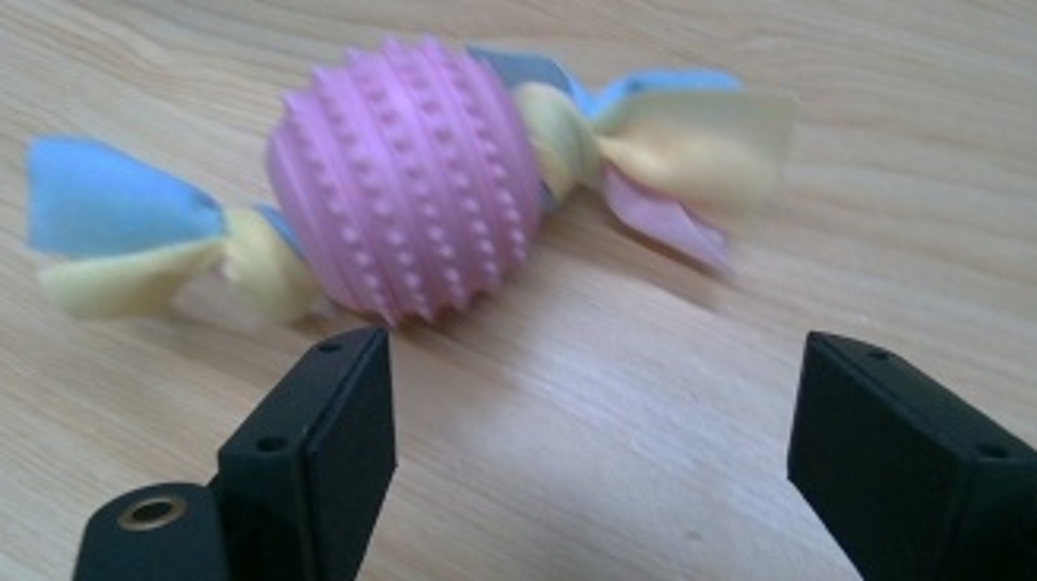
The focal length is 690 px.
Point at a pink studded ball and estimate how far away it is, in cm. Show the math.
Pixel: (406, 175)
Edge pixels: (349, 60), (469, 300)
Apparent size = sqrt((469 - 349)^2 + (300 - 60)^2) = 268 px
True size: about 5.2 cm
Depth = focal length * true size / apparent size = 690 * 5.2 / 268 = 13.4 cm
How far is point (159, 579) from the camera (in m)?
0.058
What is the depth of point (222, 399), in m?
0.152
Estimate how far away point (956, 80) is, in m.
0.209
